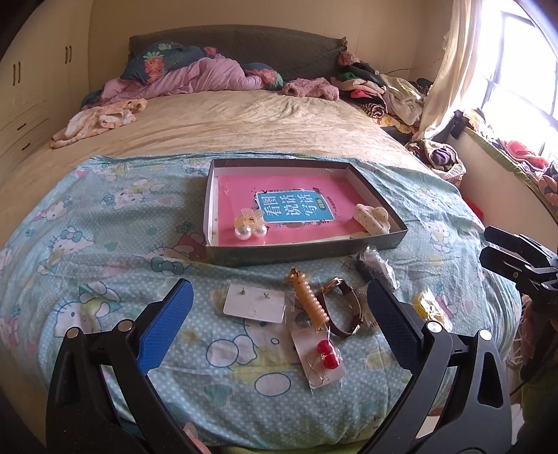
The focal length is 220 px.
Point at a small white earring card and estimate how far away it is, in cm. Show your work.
Location: (264, 305)
Edges: (225, 298), (285, 308)
Size in the image = √((285 − 225)² + (308 − 298)²) = 61 px
True size ≈ 6.6 cm
Depth = focal length × true size ÷ size in the image = 220 × 6.6 ÷ 61 = 23.8 cm
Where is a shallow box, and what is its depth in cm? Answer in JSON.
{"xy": [307, 199], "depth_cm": 38.2}
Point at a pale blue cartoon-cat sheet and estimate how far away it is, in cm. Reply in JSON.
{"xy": [113, 237], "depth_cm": 26.3}
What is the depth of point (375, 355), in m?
0.196
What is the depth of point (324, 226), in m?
0.338
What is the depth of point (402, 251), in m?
0.319
